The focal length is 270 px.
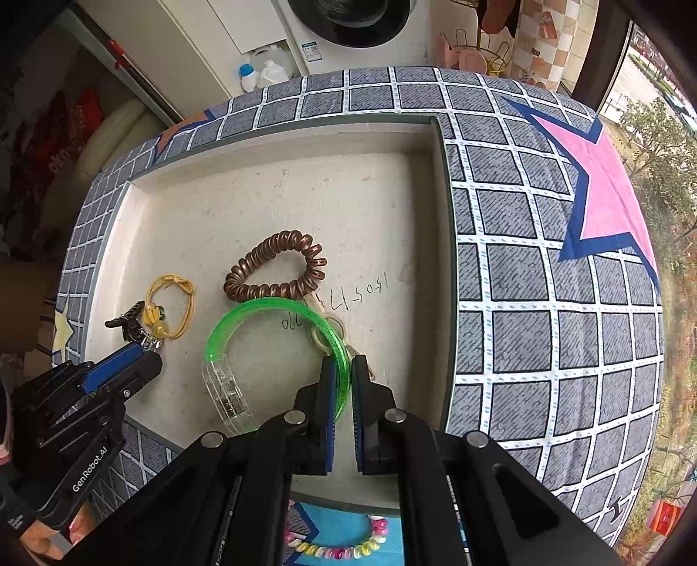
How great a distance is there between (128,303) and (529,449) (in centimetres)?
32.7

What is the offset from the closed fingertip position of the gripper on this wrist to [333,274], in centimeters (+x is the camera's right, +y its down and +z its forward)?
(-0.5, -4.9, 2.1)

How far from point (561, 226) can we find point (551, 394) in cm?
10.7

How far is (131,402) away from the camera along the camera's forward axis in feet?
0.554

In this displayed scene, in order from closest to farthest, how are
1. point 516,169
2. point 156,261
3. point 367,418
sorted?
point 367,418 < point 516,169 < point 156,261

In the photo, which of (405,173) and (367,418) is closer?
(367,418)

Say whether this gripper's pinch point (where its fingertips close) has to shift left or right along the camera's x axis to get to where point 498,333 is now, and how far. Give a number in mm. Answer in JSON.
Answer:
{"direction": "right", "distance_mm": 84}

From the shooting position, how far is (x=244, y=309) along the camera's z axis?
0.131 meters

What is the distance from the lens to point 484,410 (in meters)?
0.119

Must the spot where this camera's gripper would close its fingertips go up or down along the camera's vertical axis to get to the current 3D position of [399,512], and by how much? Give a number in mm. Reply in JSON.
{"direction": "down", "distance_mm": 58}

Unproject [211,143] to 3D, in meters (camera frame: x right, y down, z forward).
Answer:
(-0.102, -0.121, 0.168)

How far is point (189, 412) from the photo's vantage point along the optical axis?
15.4 centimetres

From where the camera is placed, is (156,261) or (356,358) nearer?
(356,358)

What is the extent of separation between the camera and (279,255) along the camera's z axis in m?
0.161

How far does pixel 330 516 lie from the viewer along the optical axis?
12.2 centimetres

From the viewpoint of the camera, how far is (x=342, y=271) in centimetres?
15.0

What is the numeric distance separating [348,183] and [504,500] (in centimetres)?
17.6

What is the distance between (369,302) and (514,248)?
0.306 ft

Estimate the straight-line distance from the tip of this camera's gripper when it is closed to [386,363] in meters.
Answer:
0.023

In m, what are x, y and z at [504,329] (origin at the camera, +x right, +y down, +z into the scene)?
(0.089, 0.017, 0.126)

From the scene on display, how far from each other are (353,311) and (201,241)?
0.128m

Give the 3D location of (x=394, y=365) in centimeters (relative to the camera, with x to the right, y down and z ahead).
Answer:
(2.7, 3.5, 13.2)

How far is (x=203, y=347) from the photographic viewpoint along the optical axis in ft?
0.525

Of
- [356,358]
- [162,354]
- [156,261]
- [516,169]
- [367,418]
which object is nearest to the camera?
[367,418]

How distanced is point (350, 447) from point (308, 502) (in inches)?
1.53

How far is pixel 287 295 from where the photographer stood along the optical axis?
14.1 centimetres
